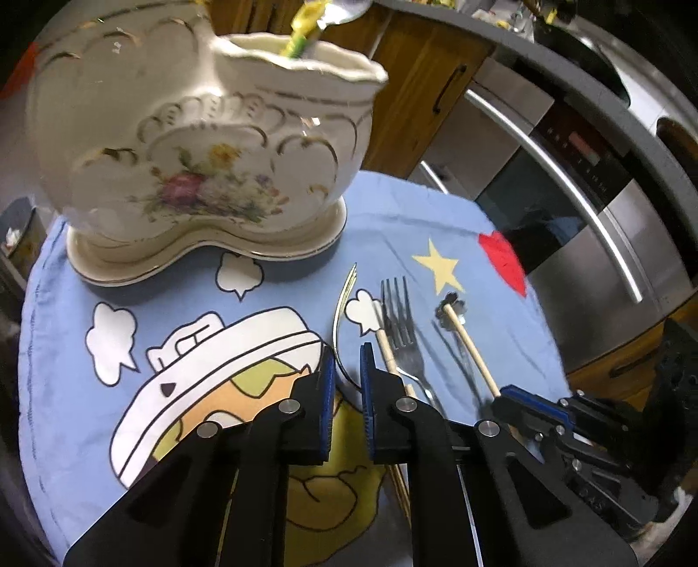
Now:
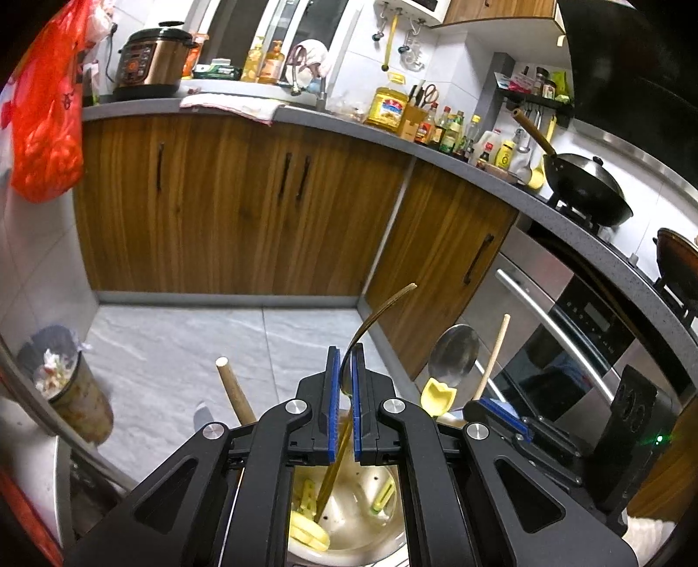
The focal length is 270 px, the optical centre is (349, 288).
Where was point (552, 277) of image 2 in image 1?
[530, 103]
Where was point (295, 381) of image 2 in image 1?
hidden
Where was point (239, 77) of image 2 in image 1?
out of view
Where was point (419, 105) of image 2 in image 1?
out of view
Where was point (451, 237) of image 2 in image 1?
[423, 72]
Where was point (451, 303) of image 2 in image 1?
[419, 134]
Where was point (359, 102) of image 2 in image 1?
out of view
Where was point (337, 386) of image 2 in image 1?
on the gripper
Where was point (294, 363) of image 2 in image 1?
hidden
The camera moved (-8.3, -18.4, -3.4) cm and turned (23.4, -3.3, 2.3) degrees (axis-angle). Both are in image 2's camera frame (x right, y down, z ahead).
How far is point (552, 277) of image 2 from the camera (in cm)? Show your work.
In image 1: (530, 103)
Lens distortion: too large to triangulate
Depth by eye ≈ 45.6 cm
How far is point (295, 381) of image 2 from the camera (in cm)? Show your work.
In image 1: hidden, so can't triangulate
Depth by eye ≈ 89.6 cm
